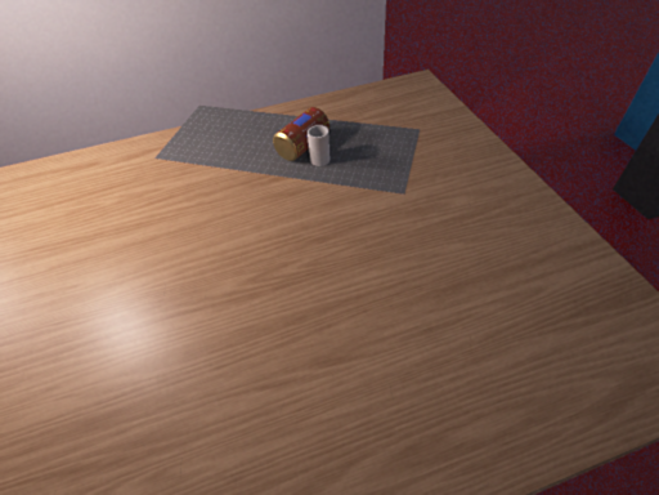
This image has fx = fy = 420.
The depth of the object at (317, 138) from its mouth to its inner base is 6 cm.
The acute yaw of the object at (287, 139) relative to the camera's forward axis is 40 degrees.
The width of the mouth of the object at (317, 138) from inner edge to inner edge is 4 cm.
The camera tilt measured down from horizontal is 50 degrees.
